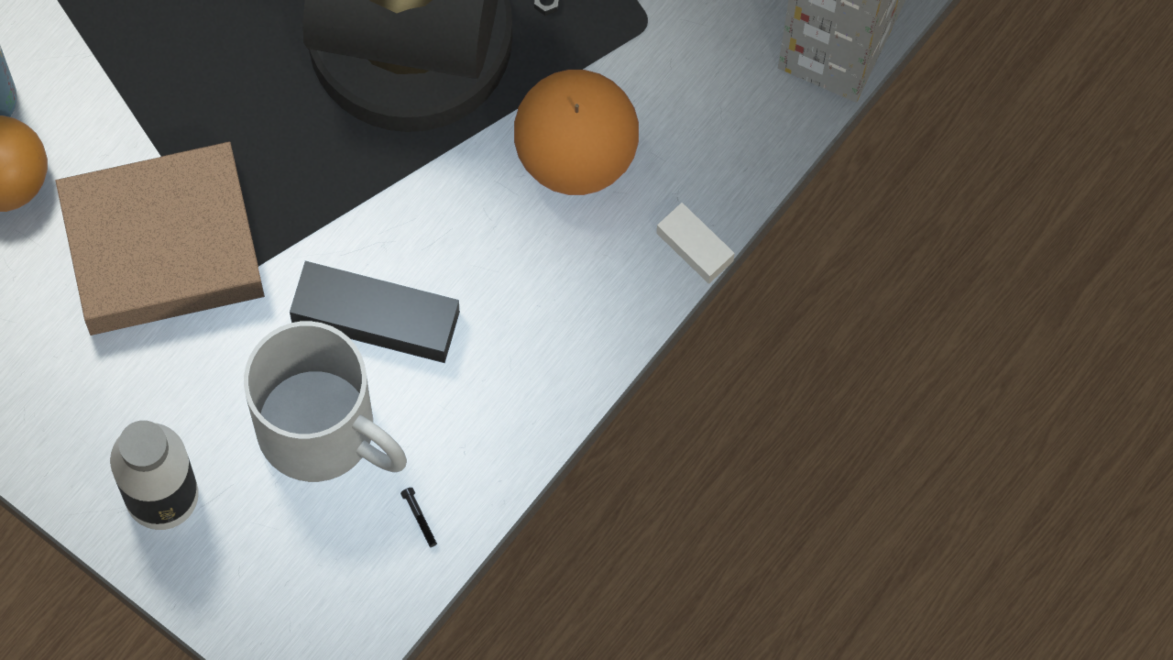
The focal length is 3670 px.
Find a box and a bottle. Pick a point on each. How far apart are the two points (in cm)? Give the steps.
Box: pixel (159, 238), depth ≈ 242.6 cm
Bottle: pixel (154, 475), depth ≈ 231.0 cm
Difference across the image ≈ 15.2 cm
Depth difference = 242.6 − 231.0 = 11.6 cm
Straight-line distance = √(difference across the image² + depth difference²) = √(15.2² + 11.6²) = 19.1 cm
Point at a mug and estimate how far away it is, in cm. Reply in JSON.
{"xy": [314, 404], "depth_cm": 242.5}
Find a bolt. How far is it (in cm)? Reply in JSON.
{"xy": [419, 515], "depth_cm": 240.0}
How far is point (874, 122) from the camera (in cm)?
346.1
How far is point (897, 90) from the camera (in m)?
3.471
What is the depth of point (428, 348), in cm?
241.8
